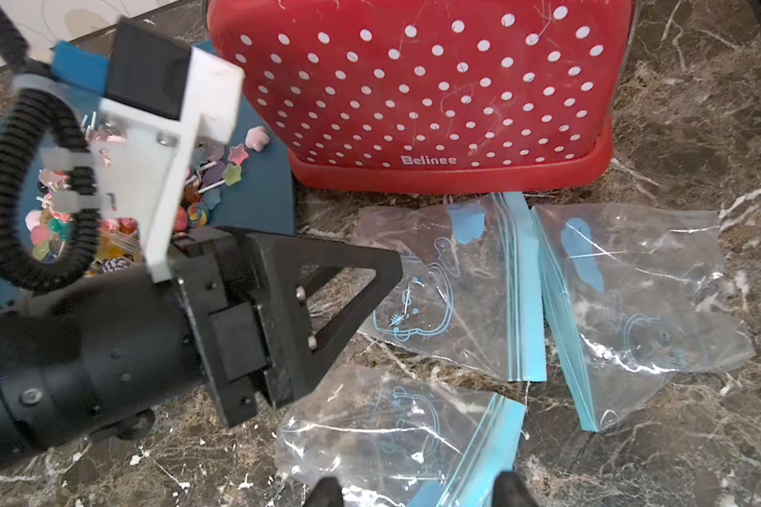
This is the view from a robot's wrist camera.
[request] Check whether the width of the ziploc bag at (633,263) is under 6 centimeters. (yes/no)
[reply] no
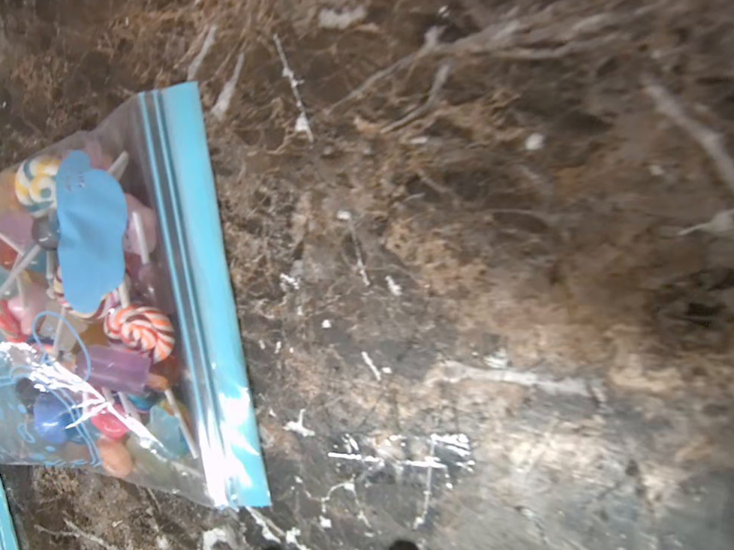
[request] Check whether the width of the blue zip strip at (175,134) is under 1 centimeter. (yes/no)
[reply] no
